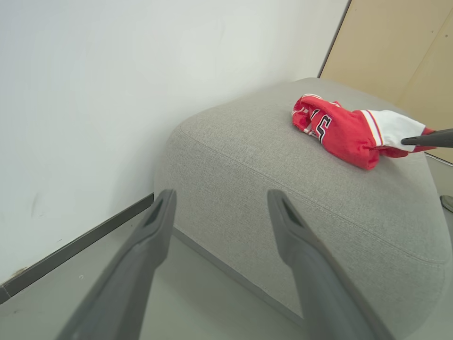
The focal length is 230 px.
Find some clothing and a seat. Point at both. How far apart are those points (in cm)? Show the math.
Clothing: at (344, 132), depth ≈ 41.3 cm
Seat: at (279, 165), depth ≈ 39.9 cm
Gap across the image ≈ 13.6 cm
Depth gap = 41.3 − 39.9 = 1.4 cm
Distance = √(gap across the image² + depth gap²) = √(13.6² + 1.4²) = 13.7 cm
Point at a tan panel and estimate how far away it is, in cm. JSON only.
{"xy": [419, 46], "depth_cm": 143.2}
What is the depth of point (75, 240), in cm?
55.1
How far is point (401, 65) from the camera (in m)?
1.513
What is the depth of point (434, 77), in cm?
147.0
